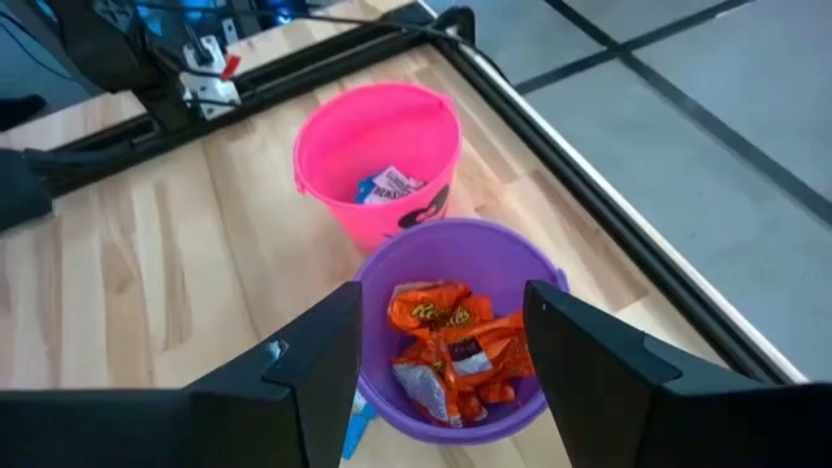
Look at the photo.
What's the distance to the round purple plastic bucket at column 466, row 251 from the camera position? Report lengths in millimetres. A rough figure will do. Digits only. 330
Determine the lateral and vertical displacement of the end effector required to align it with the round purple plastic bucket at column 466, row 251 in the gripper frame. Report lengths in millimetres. right by 30 and down by 74
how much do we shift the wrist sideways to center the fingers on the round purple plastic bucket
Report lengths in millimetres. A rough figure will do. right by 30
